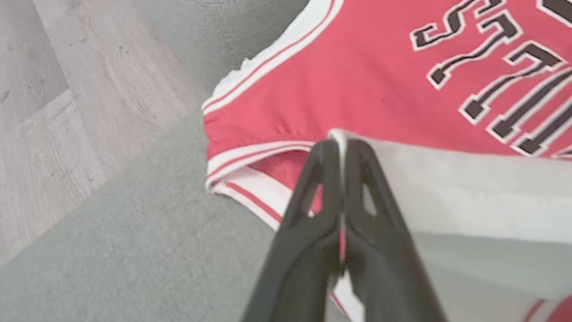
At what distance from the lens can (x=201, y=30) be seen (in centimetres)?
50.1

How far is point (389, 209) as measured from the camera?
84 mm

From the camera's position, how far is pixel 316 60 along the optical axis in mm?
306

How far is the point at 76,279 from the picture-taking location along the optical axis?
0.305 m

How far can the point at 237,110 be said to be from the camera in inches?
12.33

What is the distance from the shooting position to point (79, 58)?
1.144 m

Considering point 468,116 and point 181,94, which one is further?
point 181,94

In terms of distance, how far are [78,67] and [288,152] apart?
3.277 ft

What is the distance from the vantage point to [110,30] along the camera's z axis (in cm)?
115.9

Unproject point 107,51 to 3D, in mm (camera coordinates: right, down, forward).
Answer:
(-407, -253, 1112)

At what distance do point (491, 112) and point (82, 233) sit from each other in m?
0.268

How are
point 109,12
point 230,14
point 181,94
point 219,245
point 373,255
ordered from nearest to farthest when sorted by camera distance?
point 373,255 → point 219,245 → point 230,14 → point 181,94 → point 109,12

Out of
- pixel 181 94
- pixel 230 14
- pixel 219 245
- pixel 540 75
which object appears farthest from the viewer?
pixel 181 94

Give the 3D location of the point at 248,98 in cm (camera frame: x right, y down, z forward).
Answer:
(-2.4, -4.2, 31.7)

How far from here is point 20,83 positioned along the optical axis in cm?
117.9

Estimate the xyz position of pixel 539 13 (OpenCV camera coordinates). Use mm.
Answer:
(142, -82, 244)

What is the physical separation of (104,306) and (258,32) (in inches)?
11.68

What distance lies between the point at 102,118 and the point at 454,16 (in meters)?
0.860

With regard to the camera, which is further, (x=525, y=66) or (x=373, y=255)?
(x=525, y=66)

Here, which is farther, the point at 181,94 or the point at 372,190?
the point at 181,94

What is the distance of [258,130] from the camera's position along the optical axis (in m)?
0.295

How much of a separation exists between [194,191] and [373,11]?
16.7 centimetres

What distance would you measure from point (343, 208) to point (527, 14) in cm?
22.4
